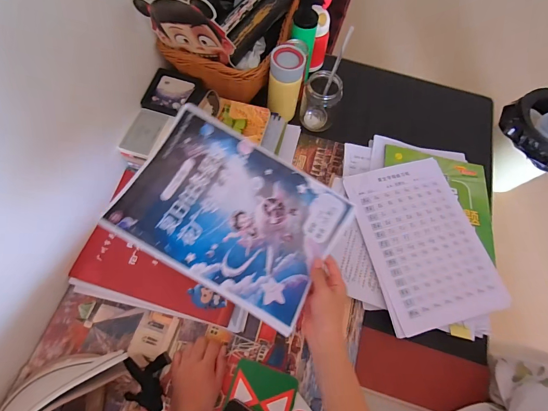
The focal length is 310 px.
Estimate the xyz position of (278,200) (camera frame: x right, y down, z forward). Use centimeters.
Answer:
(0.7, -0.8, 45.2)

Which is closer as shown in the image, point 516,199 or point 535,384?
point 535,384

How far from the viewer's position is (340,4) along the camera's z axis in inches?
49.38

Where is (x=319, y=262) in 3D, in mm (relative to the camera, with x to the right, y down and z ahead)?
(66, 81, 445)

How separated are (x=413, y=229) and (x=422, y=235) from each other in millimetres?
18

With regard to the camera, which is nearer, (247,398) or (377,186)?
(247,398)

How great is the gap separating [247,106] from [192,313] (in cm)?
38.5

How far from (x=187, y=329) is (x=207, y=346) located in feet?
0.168

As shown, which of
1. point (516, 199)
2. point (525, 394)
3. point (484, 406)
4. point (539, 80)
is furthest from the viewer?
point (539, 80)

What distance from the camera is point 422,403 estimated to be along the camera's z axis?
1.714ft

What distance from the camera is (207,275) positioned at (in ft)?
1.321

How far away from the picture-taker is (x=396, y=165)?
23.93 inches

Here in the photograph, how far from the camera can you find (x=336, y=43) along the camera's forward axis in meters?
1.262

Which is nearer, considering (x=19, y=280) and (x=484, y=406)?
(x=19, y=280)

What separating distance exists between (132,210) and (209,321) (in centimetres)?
22.1

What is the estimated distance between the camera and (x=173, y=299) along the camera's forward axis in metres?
0.523

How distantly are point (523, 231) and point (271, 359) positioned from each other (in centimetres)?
103.8

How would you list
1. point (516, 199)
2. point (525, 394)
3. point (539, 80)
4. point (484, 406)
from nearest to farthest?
point (525, 394), point (484, 406), point (516, 199), point (539, 80)

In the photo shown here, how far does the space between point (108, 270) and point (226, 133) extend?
0.310 metres

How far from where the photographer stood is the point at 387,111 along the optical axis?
708 millimetres

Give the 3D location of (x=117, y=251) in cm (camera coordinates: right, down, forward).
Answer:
(-27.0, 7.9, 53.7)

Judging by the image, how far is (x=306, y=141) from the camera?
65.2cm

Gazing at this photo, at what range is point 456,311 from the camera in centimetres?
51.4
